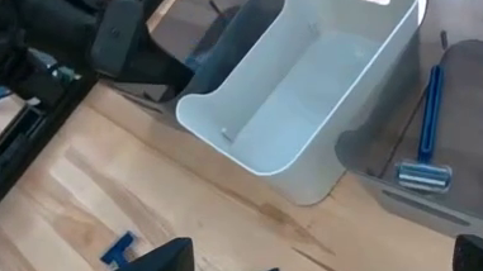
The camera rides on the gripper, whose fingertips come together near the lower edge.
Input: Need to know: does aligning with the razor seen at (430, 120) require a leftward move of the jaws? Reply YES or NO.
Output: NO
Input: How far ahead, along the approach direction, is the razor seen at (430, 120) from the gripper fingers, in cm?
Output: Estimated 24.3 cm.
